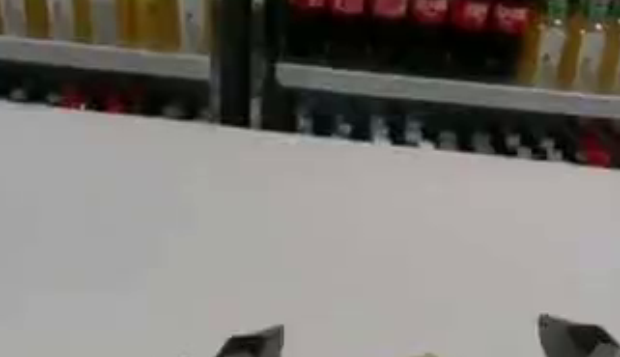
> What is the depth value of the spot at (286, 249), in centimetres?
Somewhere near 45.0 centimetres.
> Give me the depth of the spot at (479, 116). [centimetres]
It's 138.0 centimetres away.
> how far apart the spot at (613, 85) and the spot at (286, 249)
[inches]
Looks like 36.0 inches.
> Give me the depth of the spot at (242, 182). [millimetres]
It's roughly 546 millimetres from the lens.
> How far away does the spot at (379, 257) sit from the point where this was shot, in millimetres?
About 447 millimetres.
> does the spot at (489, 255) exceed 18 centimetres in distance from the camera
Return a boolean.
true
